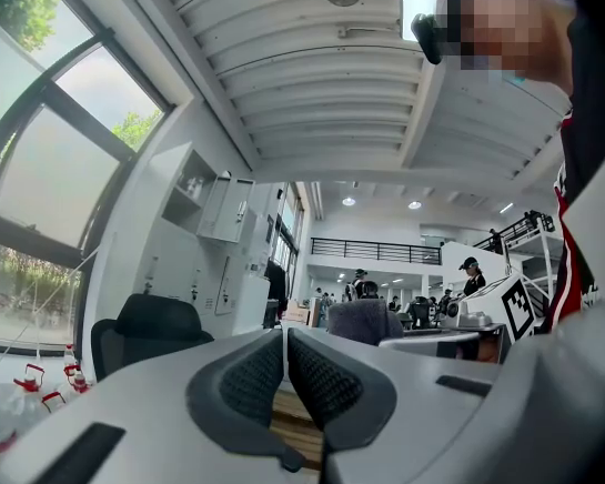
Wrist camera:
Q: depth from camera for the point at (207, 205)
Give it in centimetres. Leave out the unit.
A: 94
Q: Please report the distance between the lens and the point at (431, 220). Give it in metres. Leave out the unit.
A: 5.17
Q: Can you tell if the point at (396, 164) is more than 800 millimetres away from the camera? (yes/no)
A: Yes.
